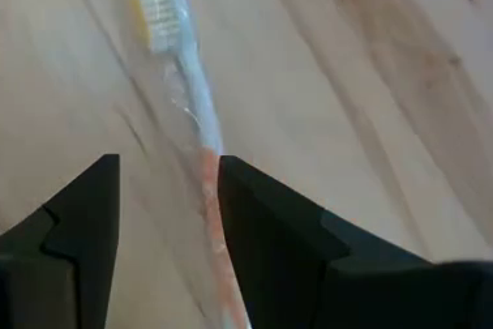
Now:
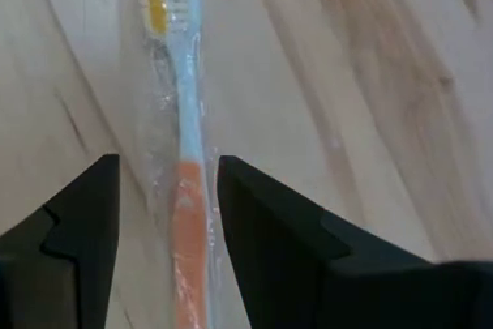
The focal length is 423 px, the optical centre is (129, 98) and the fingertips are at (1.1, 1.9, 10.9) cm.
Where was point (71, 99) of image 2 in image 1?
[129, 112]
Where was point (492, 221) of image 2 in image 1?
out of view
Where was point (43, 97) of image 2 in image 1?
[104, 111]
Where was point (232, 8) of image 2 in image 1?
[258, 16]
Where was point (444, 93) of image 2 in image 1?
[454, 71]
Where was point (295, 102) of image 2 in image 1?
[324, 92]
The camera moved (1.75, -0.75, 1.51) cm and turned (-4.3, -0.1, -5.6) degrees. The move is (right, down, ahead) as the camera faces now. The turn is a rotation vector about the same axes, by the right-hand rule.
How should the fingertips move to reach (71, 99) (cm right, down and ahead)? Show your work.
Match in image 1: (129, 112)
Lens distortion: small
Without the rotation = (129, 112) rotated by (4.3, 0.1, 5.6) degrees = (130, 80)
Parallax in x = 130 - 71 = 59 px
Pixels from centre = 130 - 129 = 1 px
Depth = (focal length * move right - pixels from centre * move ahead) / parallax = (423 * 1.75 - 1 * 1.51) / 59 = (740.25 - 1.51) / 59 = 738.74 / 59 = 12.5 cm
Right of the camera = (x - centre x) * depth / focal length = (71 - 129) * 12.5 / 423 = -1.7 cm
Down from the camera = (y - centre y) * depth / focal length = (99 - 98) * 12.5 / 423 = 0.0 cm
From the fingertips = (right, down, depth) - fingertips = (-1.7, 0.0, 12.5) - (1.1, 1.9, 10.9) = (-2.8, -1.9, 1.6) cm
Would closing now pinch that exact spot? no
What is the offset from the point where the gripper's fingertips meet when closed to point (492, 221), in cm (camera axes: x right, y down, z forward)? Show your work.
Match in image 1: out of view, so can't triangulate
Depth by eye ~ 14.1 cm
Right of the camera ~ 12.3 cm
Down from the camera ~ 4.1 cm
From the fingertips = (right, down, depth) - fingertips = (12.3, 4.1, 14.1) - (1.1, 1.9, 10.9) = (11.2, 2.2, 3.2) cm
Would closing now pinch that exact spot? no
